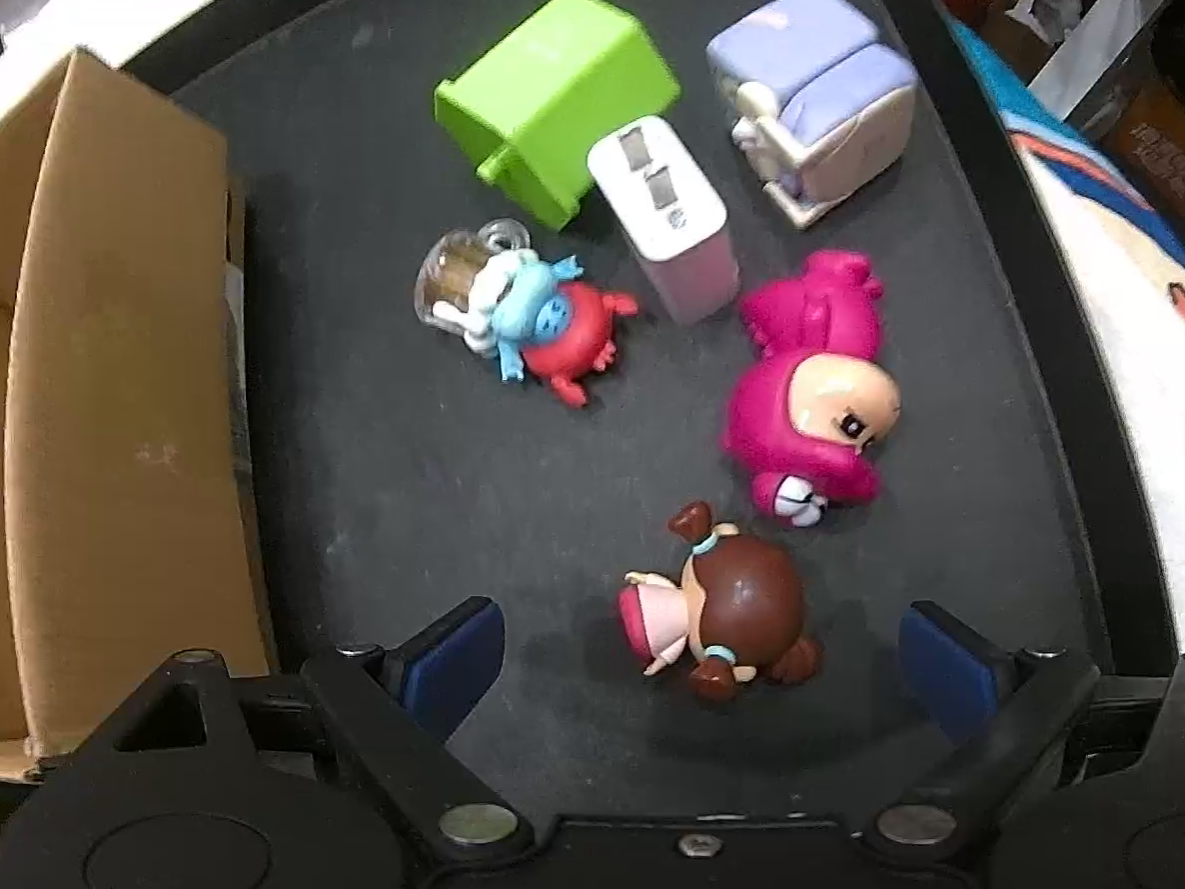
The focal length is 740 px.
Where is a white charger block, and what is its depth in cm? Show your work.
Pixel: (664, 201)
Edge pixels: (627, 241), (717, 193)
Apparent size = √((717 - 627)² + (241 - 193)²) = 102 px
True size ≈ 2.3 cm
Depth = focal length × true size / apparent size = 740 × 2.3 / 102 = 16.7 cm
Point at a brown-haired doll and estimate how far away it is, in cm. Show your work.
Pixel: (736, 602)
Edge pixels: (624, 626), (798, 577)
Apparent size = √((798 - 624)² + (626 - 577)²) = 181 px
True size ≈ 4.1 cm
Depth = focal length × true size / apparent size = 740 × 4.1 / 181 = 16.8 cm
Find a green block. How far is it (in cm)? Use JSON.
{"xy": [576, 70], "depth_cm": 17.3}
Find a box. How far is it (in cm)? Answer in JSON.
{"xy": [120, 526], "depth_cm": 13.5}
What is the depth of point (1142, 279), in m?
0.186
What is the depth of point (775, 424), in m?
0.164
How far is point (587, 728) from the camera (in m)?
0.184
